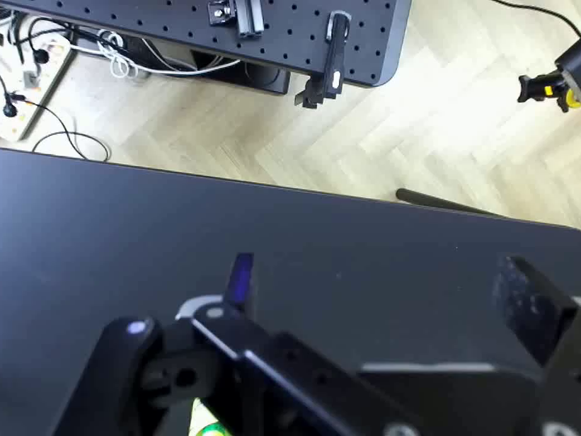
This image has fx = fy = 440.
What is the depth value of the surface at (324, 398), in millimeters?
~79 millimeters
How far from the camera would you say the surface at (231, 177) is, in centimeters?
~143.9 centimeters
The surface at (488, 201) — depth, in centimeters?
~158.0 centimeters
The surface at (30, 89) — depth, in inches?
~51.1 inches
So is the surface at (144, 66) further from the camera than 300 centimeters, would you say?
no
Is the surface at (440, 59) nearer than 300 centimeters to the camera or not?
yes
